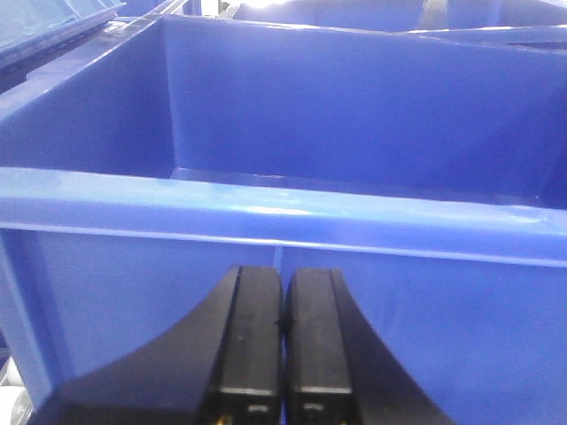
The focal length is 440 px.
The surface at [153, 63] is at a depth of 16 in.
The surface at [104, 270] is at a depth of 7 in.
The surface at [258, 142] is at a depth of 19 in.
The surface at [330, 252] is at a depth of 6 in.
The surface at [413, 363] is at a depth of 8 in.
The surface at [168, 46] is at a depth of 18 in.
